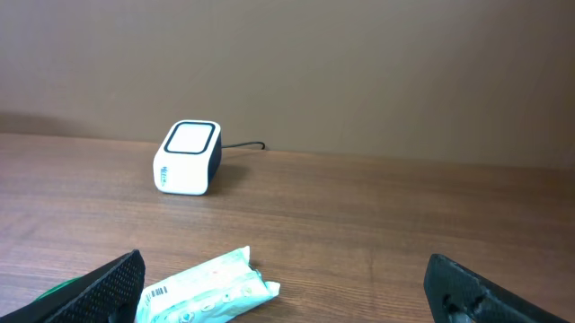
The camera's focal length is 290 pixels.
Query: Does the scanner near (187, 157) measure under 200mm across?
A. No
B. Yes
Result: B
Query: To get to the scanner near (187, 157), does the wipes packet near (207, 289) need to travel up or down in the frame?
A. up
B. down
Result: A
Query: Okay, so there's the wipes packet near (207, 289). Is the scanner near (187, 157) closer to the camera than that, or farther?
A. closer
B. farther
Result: B
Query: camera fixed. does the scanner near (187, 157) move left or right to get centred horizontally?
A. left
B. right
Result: B
